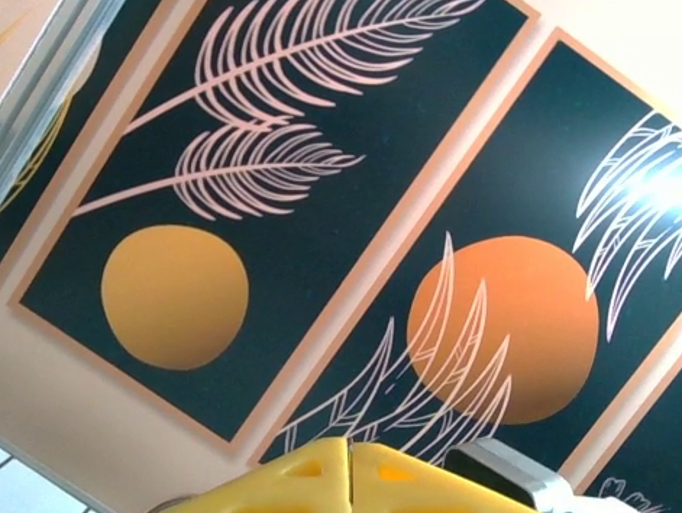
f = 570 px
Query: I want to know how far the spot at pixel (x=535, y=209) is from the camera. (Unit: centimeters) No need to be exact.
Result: 66
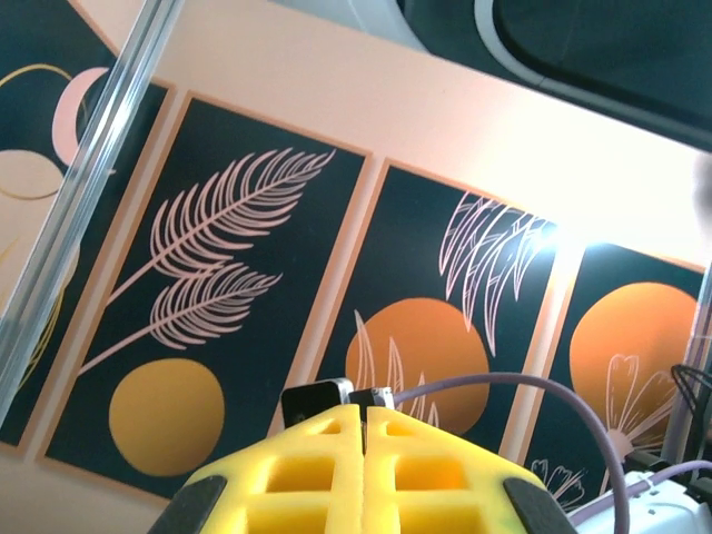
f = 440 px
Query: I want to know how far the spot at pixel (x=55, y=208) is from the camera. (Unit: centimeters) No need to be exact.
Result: 67
